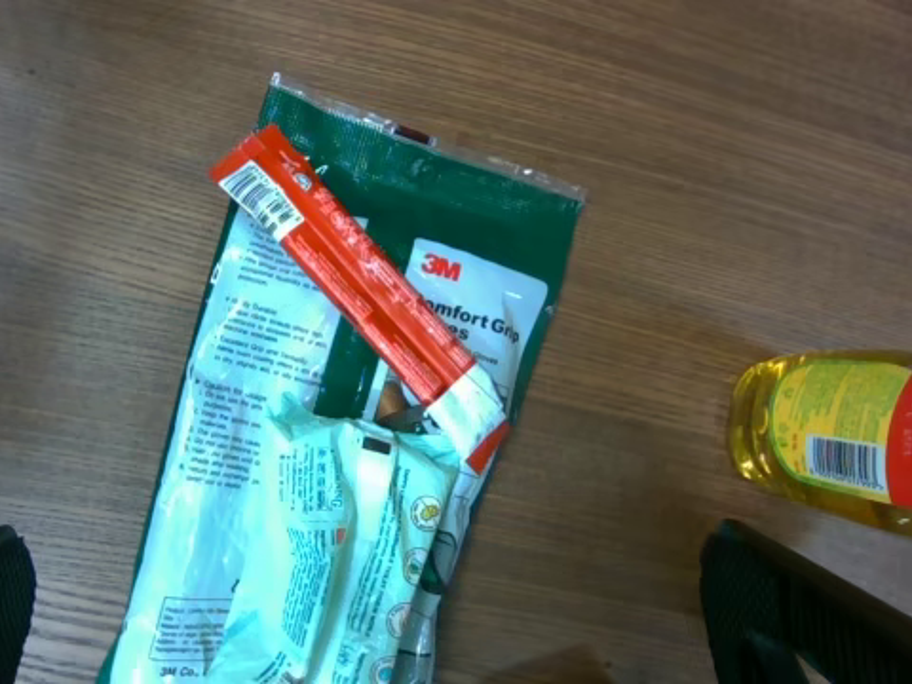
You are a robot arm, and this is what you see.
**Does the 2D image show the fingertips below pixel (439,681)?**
no

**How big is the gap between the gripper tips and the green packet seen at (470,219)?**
18.7 cm

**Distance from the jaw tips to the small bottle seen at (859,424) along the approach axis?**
11.1 cm

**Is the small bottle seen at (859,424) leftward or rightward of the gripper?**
right

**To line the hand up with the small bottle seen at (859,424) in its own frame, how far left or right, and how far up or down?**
17.0 cm to the right and 4.9 cm down

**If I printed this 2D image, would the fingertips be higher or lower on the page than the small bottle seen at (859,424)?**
lower

